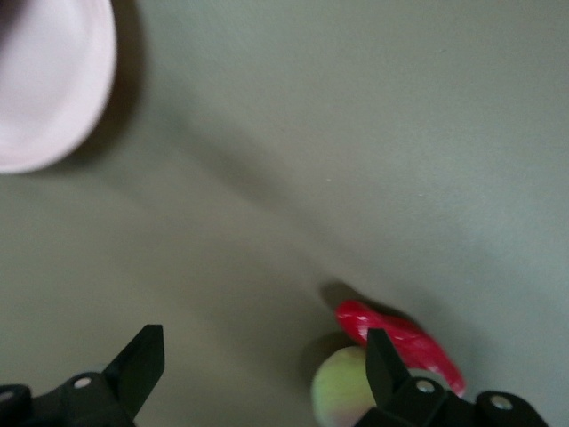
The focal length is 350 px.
Range to the chili at pixel (x=400, y=334)? The camera is 0.275 m from the chili at pixel (x=400, y=334).
What's the distance between the chili at pixel (x=400, y=334) and the peach at pixel (x=342, y=392)? Just about 0.066 m.
How far is it from the pink plate at pixel (x=44, y=88) over to the point at (x=389, y=68)? Roughly 0.249 m.
distance from camera to the peach at pixel (x=342, y=392)? The camera is 0.274 m from the peach at pixel (x=342, y=392).
